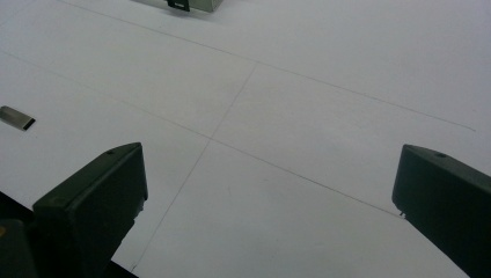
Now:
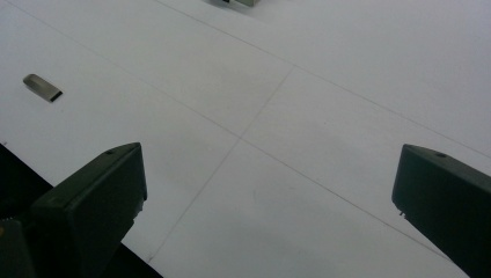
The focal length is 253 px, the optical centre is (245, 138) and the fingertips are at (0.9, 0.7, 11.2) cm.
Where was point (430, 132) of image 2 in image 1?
[394, 107]
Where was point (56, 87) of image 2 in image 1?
[28, 115]
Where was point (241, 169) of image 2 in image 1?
[215, 168]
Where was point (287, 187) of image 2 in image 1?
[261, 179]
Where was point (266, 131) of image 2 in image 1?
[236, 128]
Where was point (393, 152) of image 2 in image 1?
[361, 131]
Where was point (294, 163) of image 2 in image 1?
[266, 156]
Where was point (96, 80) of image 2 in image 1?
[67, 103]
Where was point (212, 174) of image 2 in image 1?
[187, 177]
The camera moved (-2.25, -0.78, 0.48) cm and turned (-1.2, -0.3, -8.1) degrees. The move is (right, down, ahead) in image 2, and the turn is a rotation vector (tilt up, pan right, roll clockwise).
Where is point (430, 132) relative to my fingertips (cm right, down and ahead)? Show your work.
Match in image 1: (394, 107)
Lens distortion: small
Without the rotation = (394, 107) rotated by (1.2, 0.3, 8.1) degrees = (399, 123)
Parallax in x = 399 − 430 = -31 px
Pixels from centre = 399 − 245 = 154 px
Depth = (focal length × move right − pixels from centre × move ahead) / parallax = (253 × (-2.25) − 154 × 0.48) / (-31) = (-569.25 − 73.92) / (-31) = -643.17 / (-31) = 20.7 cm
Right of the camera ≈ 15.3 cm
Down from the camera ≈ -0.5 cm
From the fingertips = (right, down, depth) − fingertips = (15.3, -0.5, 20.7) − (0.9, 0.7, 11.2) = (14.4, -1.2, 9.5) cm
Is that point where the fingertips would close? no
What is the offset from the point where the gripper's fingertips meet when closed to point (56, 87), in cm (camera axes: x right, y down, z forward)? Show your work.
Match in image 1: (28, 115)
Lens distortion: small
Without the rotation = (28, 115) rotated by (1.2, 0.3, 8.1) degrees = (35, 80)
Parallax in x = 35 − 56 = -21 px
Pixels from centre = 35 − 245 = -210 px
Depth = (focal length × move right − pixels from centre × move ahead) / parallax = (253 × (-2.25) − (-210) × 0.48) / (-21) = (-569.25 − (-100.8)) / (-21) = -468.45 / (-21) = 22.3 cm
Right of the camera ≈ -16.9 cm
Down from the camera ≈ -4.6 cm
From the fingertips = (right, down, depth) − fingertips = (-16.9, -4.6, 22.3) − (0.9, 0.7, 11.2) = (-17.8, -5.3, 11.1) cm
Is that point where the fingertips would close? no
